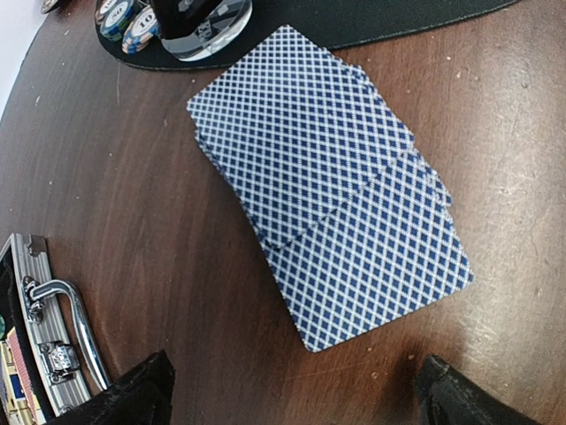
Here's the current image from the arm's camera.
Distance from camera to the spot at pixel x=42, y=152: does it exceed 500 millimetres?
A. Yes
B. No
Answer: B
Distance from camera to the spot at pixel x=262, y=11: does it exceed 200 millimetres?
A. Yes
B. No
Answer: B
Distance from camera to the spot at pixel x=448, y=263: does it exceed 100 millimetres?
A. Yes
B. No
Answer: B
